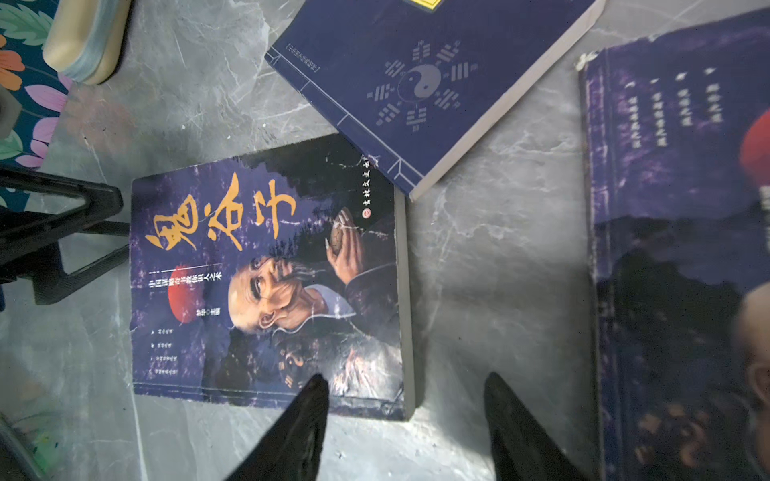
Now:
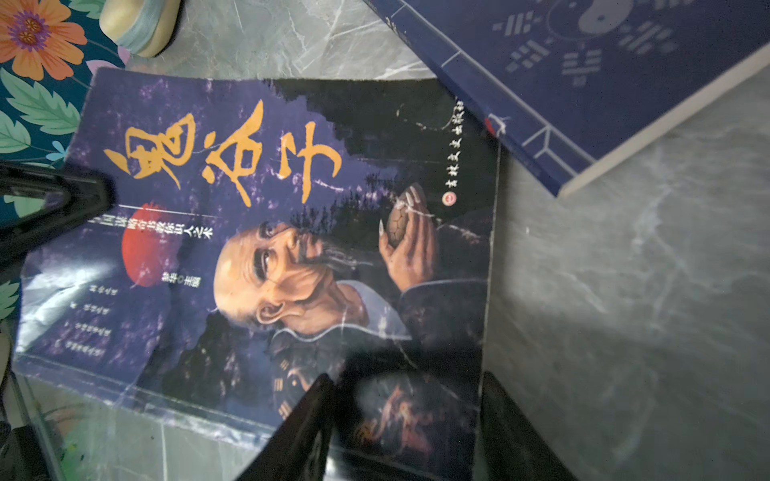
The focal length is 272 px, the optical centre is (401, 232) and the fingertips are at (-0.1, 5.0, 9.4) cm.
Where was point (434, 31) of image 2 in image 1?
[331, 100]
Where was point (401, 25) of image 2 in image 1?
[308, 96]
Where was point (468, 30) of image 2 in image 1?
[352, 98]
